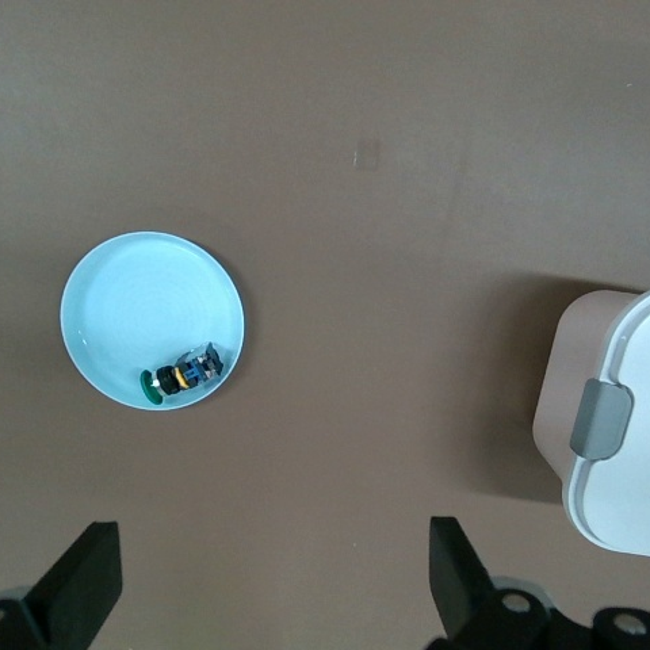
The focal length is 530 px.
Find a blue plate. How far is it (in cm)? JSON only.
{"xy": [149, 297], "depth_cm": 54.1}
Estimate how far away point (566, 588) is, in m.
0.63
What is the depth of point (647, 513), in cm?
44.1
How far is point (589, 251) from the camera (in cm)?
54.2
